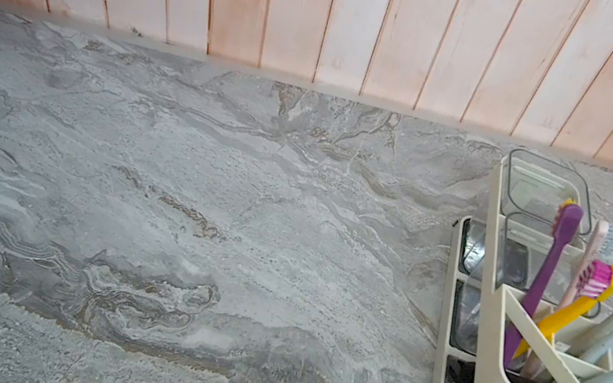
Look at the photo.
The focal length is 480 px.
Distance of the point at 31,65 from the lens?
52.8 cm.
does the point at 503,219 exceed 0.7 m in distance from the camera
No.
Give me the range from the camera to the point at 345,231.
46.3 cm.
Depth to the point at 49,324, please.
36.1 cm.
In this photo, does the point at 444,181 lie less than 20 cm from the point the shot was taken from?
No.
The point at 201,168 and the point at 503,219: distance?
28.3 cm.
